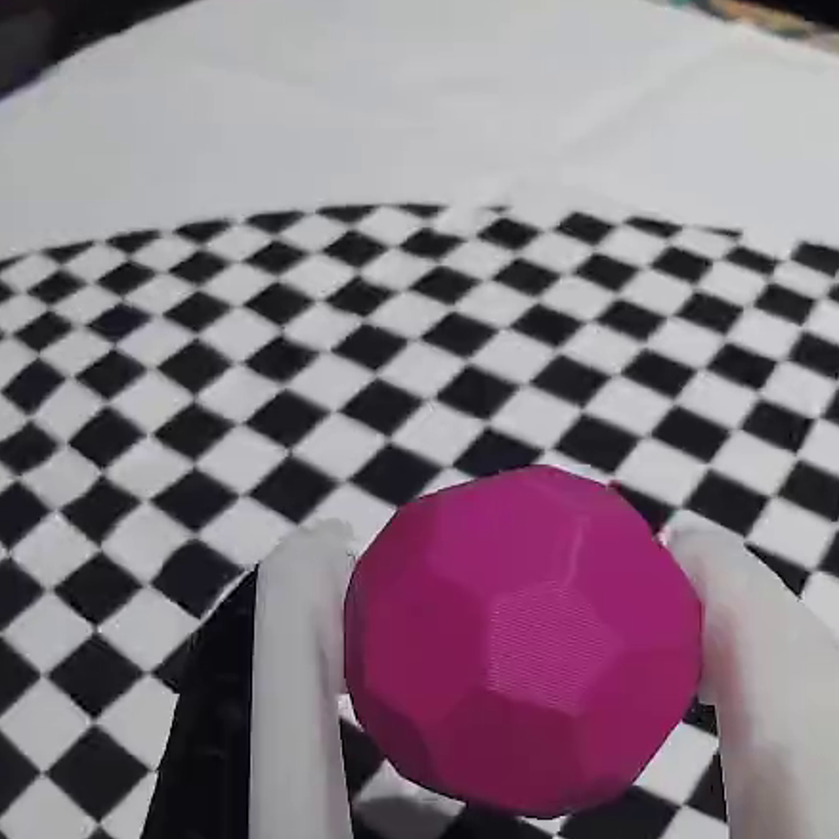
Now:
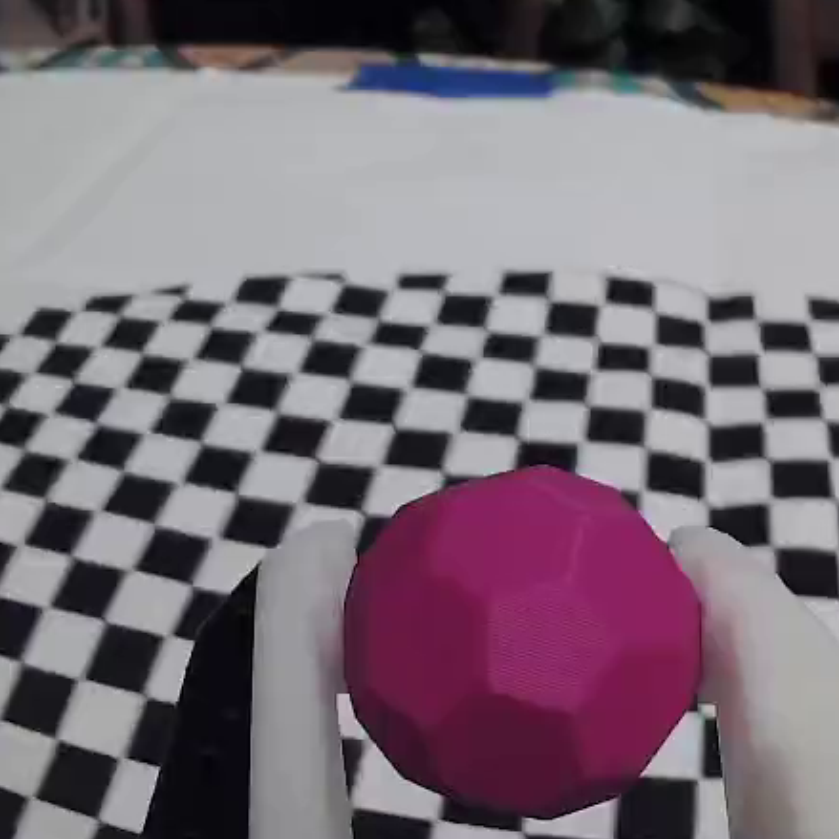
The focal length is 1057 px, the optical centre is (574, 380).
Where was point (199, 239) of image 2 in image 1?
[750, 189]
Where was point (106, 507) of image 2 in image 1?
[649, 428]
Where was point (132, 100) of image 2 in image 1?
[664, 33]
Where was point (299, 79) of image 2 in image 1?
[835, 59]
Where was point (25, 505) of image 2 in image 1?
[553, 404]
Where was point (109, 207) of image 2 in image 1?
[649, 131]
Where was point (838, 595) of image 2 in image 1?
out of view
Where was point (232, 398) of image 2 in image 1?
[788, 353]
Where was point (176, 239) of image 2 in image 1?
[726, 182]
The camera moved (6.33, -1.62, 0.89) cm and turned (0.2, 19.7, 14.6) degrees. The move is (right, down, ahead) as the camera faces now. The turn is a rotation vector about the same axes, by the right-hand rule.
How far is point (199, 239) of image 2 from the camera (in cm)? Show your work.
Same point in image 1: (750, 189)
Lens distortion: too large to triangulate
Estimated depth ≈ 42.0 cm
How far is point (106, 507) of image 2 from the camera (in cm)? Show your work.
Same point in image 1: (649, 428)
Lens distortion: too large to triangulate
Estimated depth ≈ 28.9 cm
